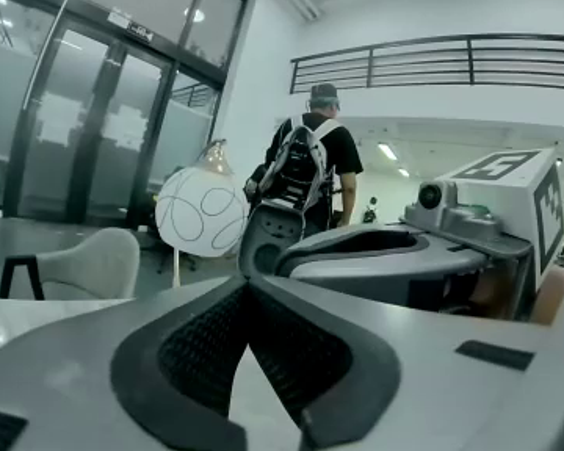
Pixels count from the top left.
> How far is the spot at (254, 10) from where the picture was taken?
2.84 metres
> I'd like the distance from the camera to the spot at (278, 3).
3.14 metres
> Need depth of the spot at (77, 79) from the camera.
1.71 metres
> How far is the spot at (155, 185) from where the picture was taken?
2.91 metres
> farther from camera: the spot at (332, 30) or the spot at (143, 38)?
the spot at (332, 30)
